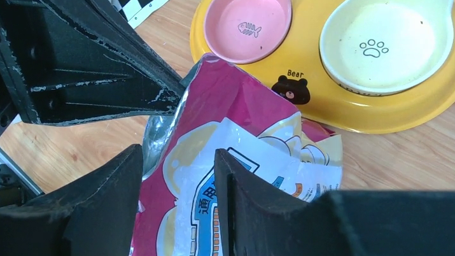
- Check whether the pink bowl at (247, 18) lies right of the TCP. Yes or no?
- yes
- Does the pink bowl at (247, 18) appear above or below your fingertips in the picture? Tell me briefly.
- The pink bowl at (247, 18) appears above the fingertips in the picture.
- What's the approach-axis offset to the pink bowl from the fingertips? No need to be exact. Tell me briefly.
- Approximately 0.30 m.
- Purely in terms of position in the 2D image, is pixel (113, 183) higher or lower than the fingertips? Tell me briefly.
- In the 2D image, pixel (113, 183) appears lower than the fingertips.
